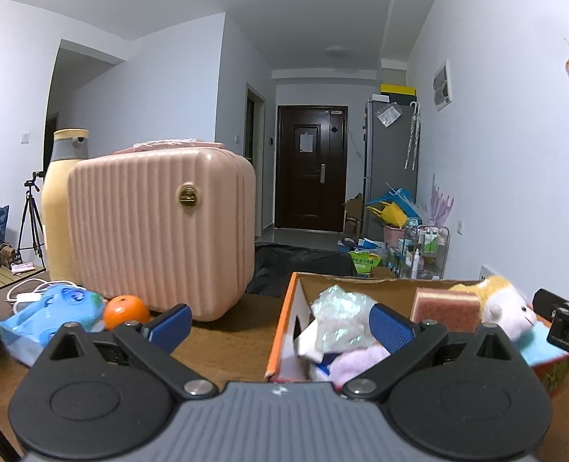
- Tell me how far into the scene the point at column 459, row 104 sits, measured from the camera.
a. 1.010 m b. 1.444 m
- b. 1.444 m
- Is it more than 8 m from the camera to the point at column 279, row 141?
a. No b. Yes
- a. No
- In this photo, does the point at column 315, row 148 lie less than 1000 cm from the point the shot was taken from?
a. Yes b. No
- a. Yes
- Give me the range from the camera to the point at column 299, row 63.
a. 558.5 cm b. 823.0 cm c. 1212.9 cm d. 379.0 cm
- d. 379.0 cm
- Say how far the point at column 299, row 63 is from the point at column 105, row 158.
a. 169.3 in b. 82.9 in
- a. 169.3 in
